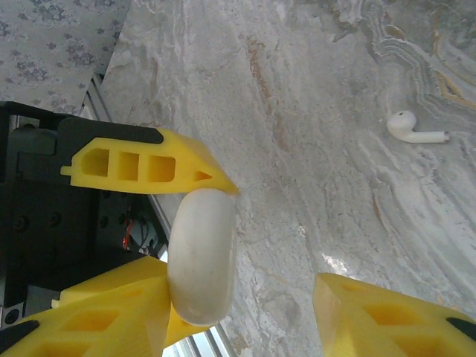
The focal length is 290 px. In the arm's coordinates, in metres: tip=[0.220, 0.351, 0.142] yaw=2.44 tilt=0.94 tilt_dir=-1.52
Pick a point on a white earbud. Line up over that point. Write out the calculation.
White earbud: pixel (400, 124)
Where the gripper would land: (242, 288)
Error right in the image ≈ 0.026 m
Error up in the image ≈ 0.079 m
Image right, in the arm's axes = (cos(yaw), sin(yaw)) = (cos(2.44), sin(2.44)) = (-0.764, 0.645)
Image up, in the arm's axes = (-sin(yaw), cos(yaw)) = (-0.645, -0.764)
Move = error right · image right + error up · image up = 0.026 · (-0.764, 0.645) + 0.079 · (-0.645, -0.764) = (-0.071, -0.044) m
New position = tip + move = (0.220, 0.351) + (-0.071, -0.044) = (0.149, 0.307) m
Distance to move = √((-0.071)² + (-0.044)²) = 0.084 m
Lined up already (within 0.02 m)? 0.084 ≥ 0.02, so no
